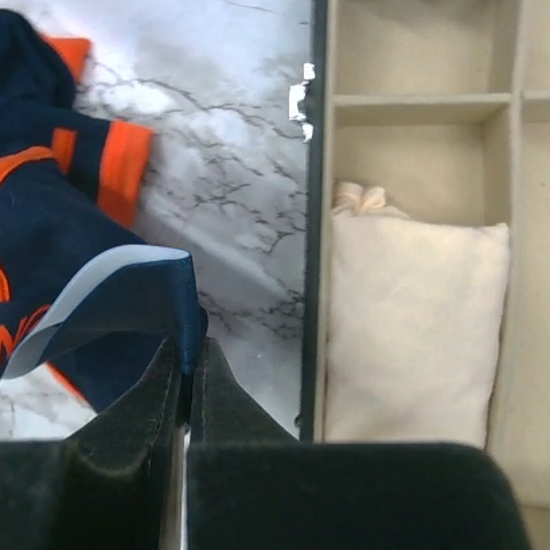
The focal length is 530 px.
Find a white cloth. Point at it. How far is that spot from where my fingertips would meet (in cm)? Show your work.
Where the fingertips would meet: at (194, 349), depth ≈ 14.9 cm
White cloth: at (417, 289), depth ≈ 17.8 cm
Forward = object depth − fingertip depth = 17.8 − 14.9 = 2.9 cm
Right of the fingertips ≈ 7.4 cm
Down from the fingertips ≈ -1.6 cm
Total distance = √(forward² + right² + down²) = √(2.9² + 7.4² + (-1.6)²) = 8.1 cm
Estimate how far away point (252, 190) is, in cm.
24.0
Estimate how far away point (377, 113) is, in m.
0.193
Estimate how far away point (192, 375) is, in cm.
11.1
